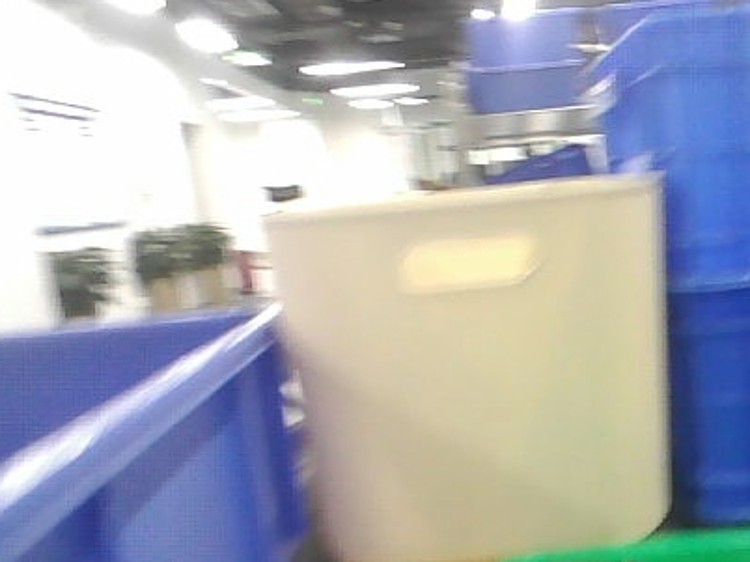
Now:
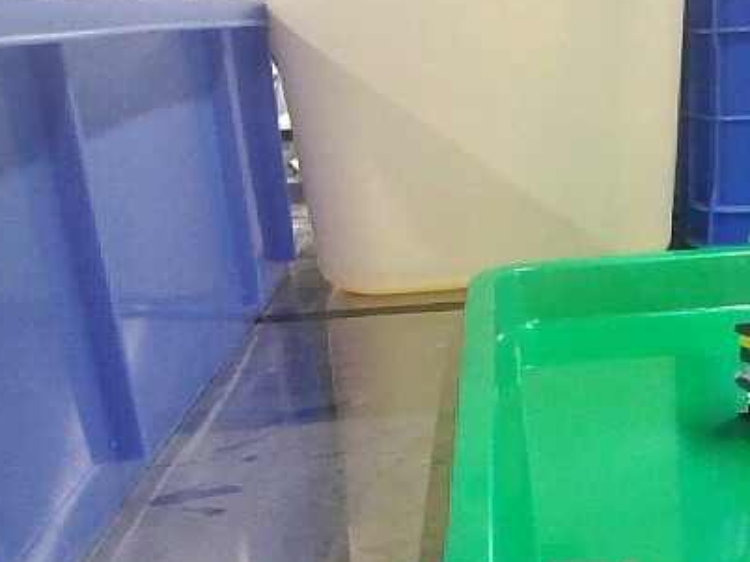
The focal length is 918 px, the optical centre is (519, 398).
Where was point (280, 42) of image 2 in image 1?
[298, 354]
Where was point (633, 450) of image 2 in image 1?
out of view
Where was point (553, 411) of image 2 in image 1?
out of view
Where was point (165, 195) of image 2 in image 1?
[194, 536]
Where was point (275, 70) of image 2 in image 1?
[291, 371]
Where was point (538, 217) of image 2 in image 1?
[540, 499]
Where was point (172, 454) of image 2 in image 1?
out of view
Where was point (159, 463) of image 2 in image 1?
out of view
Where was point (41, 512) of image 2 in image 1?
out of view
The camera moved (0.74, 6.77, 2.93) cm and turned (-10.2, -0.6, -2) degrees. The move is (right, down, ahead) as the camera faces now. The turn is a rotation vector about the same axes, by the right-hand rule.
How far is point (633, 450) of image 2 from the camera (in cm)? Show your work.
Same point in image 1: out of view, so can't triangulate
Depth by eye ≈ 34.5 cm
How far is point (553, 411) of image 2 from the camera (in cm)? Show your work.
Same point in image 1: out of view, so can't triangulate
Depth by eye ≈ 38.5 cm
